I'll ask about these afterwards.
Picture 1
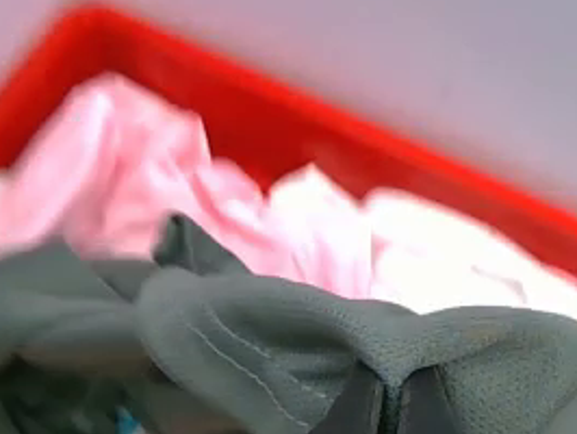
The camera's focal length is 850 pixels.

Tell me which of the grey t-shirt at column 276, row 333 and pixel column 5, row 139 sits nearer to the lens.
grey t-shirt at column 276, row 333
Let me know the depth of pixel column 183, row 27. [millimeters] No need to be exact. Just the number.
500
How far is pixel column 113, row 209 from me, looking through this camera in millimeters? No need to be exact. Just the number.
460
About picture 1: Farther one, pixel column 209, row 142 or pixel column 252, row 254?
pixel column 209, row 142
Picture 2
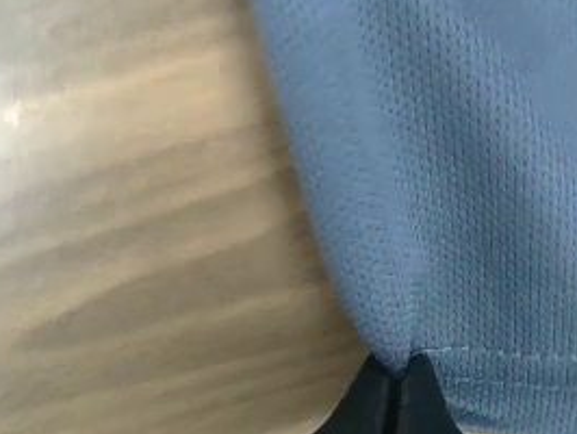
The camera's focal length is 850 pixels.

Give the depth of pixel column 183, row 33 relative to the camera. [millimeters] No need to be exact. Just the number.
119
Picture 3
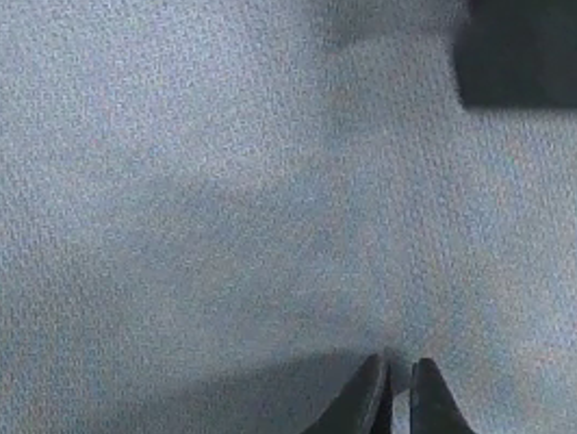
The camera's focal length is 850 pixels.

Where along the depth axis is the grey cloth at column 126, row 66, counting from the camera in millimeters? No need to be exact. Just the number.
126
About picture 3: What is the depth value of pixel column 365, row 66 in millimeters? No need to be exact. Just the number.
134
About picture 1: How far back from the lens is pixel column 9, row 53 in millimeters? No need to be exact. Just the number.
489
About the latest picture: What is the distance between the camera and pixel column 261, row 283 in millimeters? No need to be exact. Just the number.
140
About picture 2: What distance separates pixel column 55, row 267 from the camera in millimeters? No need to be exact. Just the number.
133
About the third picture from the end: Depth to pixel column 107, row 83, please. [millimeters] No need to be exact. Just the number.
509
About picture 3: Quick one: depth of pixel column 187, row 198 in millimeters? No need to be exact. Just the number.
133
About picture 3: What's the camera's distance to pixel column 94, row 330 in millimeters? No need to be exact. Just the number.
136
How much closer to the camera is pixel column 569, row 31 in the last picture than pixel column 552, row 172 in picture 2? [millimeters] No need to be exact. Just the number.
30
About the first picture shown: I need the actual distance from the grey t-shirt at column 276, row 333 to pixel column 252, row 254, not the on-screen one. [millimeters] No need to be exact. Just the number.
292
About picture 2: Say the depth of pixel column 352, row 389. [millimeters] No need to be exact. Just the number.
126
